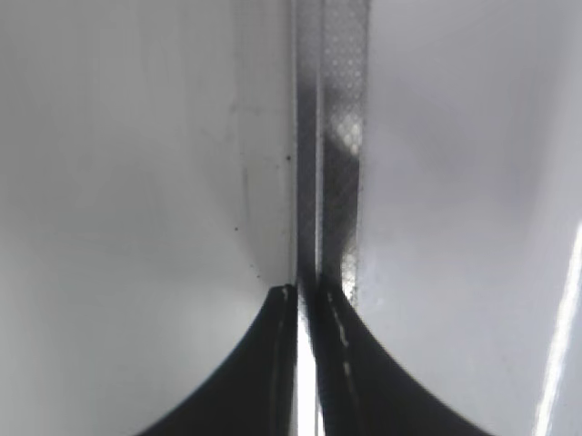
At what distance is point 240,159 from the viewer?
113 mm

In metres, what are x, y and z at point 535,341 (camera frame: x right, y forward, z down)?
(0.075, 0.139, 0.043)

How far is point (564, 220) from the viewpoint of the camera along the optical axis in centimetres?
12.5

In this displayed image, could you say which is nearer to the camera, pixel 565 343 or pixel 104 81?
pixel 104 81

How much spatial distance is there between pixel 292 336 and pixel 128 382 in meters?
0.067

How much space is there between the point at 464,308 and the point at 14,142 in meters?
0.129

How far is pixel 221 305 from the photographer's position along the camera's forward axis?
128 mm

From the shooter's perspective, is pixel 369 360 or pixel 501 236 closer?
pixel 369 360

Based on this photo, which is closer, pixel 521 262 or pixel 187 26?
pixel 187 26

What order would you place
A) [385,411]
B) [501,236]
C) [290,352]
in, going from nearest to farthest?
[385,411] → [290,352] → [501,236]

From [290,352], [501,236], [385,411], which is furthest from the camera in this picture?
[501,236]

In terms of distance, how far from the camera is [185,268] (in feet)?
0.406

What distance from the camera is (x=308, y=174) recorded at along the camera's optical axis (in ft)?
0.374

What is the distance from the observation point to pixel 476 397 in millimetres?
145

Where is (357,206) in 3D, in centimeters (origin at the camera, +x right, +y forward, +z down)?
(1.8, 11.8, 0.1)

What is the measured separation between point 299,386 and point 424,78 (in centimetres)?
9.5

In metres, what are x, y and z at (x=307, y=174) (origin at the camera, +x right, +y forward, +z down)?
(0.004, 0.114, -0.007)

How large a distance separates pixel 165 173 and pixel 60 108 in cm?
2.8

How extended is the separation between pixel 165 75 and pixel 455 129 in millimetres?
72

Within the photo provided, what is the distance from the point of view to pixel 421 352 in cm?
13.7

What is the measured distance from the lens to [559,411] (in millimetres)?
149

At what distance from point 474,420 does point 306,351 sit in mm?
64

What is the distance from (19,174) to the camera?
112 millimetres
